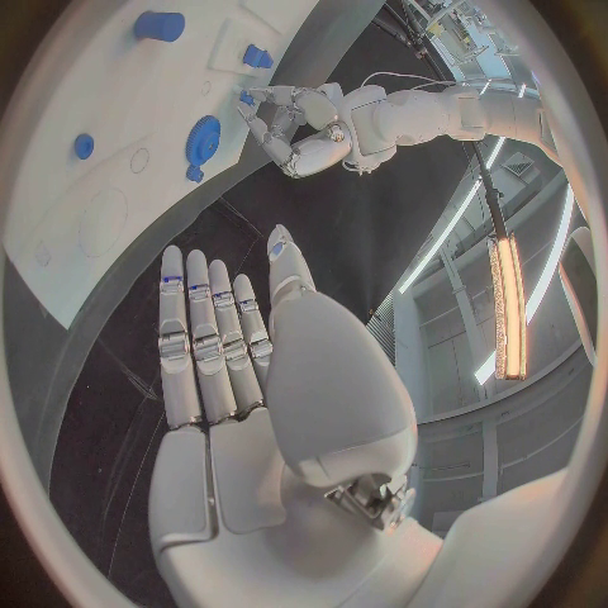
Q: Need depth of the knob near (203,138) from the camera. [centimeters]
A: Maybe 16 cm.
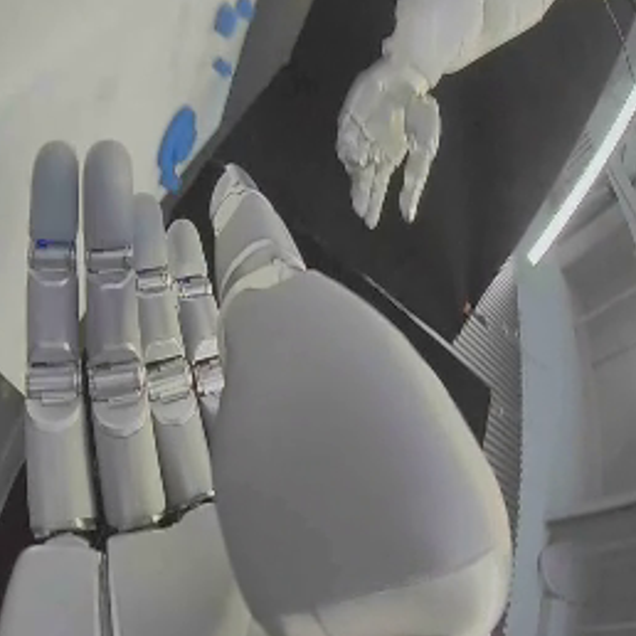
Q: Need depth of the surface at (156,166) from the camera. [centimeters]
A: Maybe 29 cm.
